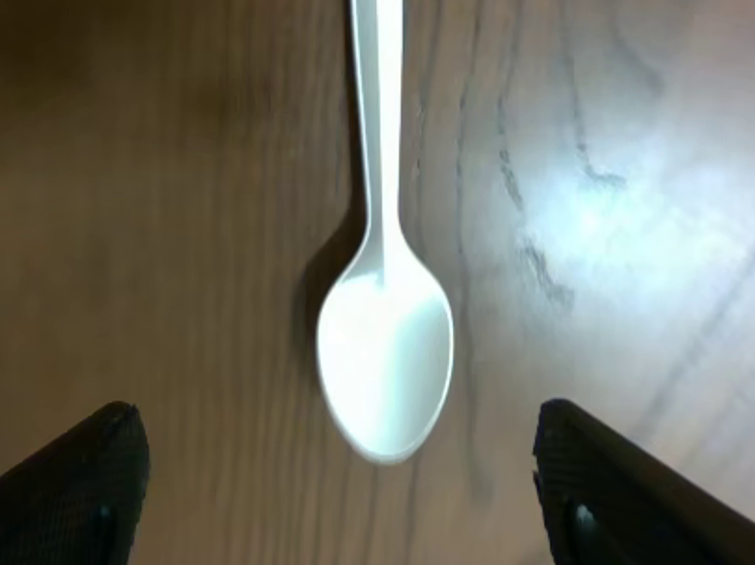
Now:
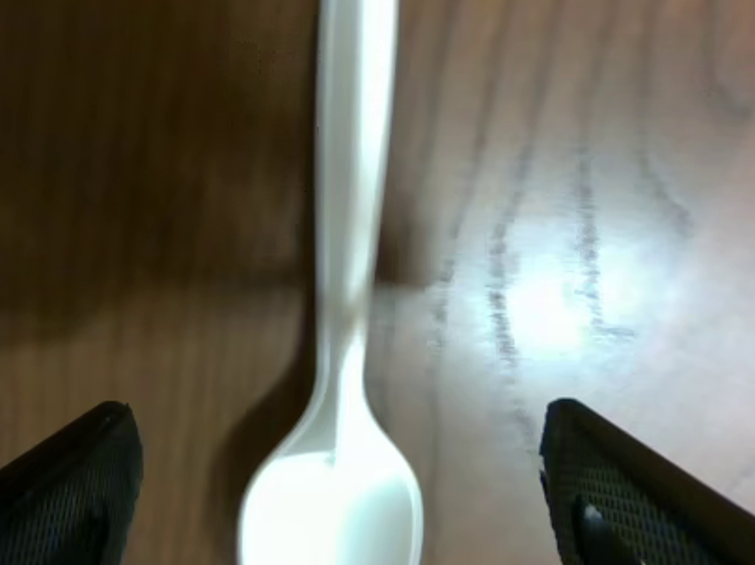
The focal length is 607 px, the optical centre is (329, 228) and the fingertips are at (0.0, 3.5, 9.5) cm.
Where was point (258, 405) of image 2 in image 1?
[324, 248]
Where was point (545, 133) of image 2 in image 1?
[529, 16]
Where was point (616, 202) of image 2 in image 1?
[594, 67]
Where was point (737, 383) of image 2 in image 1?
[716, 217]
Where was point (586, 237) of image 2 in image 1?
[572, 98]
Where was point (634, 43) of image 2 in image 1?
out of view
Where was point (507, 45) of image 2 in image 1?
out of view
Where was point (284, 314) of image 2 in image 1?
[338, 173]
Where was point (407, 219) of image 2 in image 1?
[424, 94]
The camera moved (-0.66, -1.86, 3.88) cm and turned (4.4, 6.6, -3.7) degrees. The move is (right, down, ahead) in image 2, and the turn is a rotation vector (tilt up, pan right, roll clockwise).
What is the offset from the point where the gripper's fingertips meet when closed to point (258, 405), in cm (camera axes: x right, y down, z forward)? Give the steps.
Same point in image 1: (324, 248)
Lens distortion: small
With the camera's turn undone = (324, 248) rotated by (-4.4, -6.6, 3.7) degrees = (251, 293)
Parallax in y = 293 - 405 = -112 px
Pixels from centre = 293 - 228 = 65 px
Depth = (focal length · move down - pixels from centre · move ahead) / parallax = (607 · (-1.86) - 65 · 3.88) / (-112) = (-1129.02 - 252.2) / (-112) = -1381.22 / (-112) = 12.3 cm
Right of the camera = (x - centre x) · depth / focal length = (258 - 329) · 12.3 / 607 = -1.4 cm
Down from the camera = (y - centre y) · depth / focal length = (405 - 228) · 12.3 / 607 = 3.6 cm
Offset = (right, down, depth) - fingertips = (-1.4, 3.6, 12.3) - (0.0, 3.5, 9.5) = (-1.4, 0.1, 2.8) cm
Would closing now pinch that exact spot? no
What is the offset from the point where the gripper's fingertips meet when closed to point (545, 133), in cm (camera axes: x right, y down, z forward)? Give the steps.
Same point in image 1: (529, 16)
Lens distortion: small
With the camera's turn undone = (529, 16) rotated by (-4.4, -6.6, 3.7) degrees = (461, 83)
Parallax in x = 461 - 545 = -84 px
Pixels from centre = 461 - 329 = 132 px
Depth = (focal length · move right - pixels from centre · move ahead) / parallax = (607 · (-0.66) - 132 · 3.88) / (-84) = (-400.62 - 512.16) / (-84) = -912.78 / (-84) = 10.9 cm
Right of the camera = (x - centre x) · depth / focal length = (545 - 329) · 10.9 / 607 = 3.9 cm
Down from the camera = (y - centre y) · depth / focal length = (133 - 228) · 10.9 / 607 = -1.7 cm
Offset = (right, down, depth) - fingertips = (3.9, -1.7, 10.9) - (0.0, 3.5, 9.5) = (3.9, -5.2, 1.4) cm
Would closing now pinch that exact spot? no
